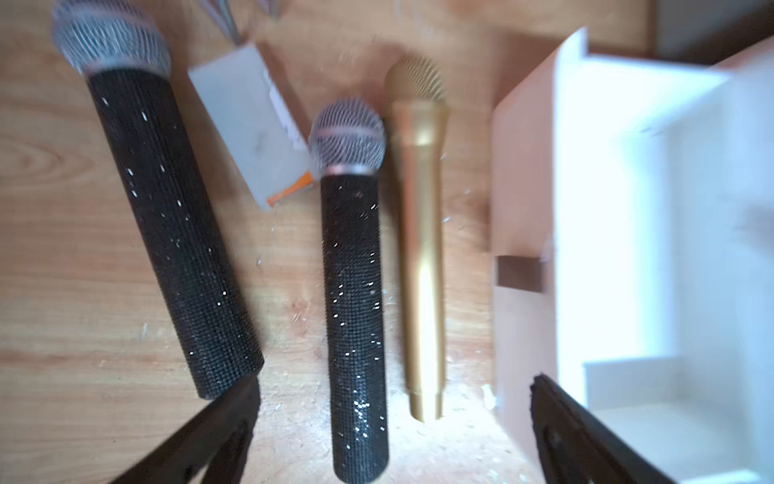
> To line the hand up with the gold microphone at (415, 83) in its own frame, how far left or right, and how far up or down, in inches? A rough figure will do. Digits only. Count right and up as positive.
[1, 4]
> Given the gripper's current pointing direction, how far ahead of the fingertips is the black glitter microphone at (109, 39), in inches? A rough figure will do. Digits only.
5
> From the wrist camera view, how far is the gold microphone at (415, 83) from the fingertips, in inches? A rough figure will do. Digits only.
7
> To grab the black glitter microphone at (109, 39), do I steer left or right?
left
